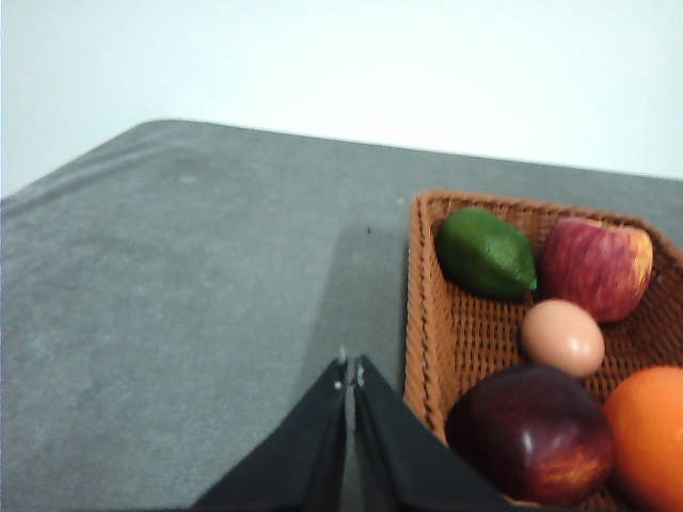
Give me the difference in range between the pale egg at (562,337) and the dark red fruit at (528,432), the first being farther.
about 8.7cm
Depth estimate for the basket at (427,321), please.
about 25.2cm
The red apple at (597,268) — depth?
about 32.2cm
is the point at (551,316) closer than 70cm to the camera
yes
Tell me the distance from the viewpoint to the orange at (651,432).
about 20.6cm
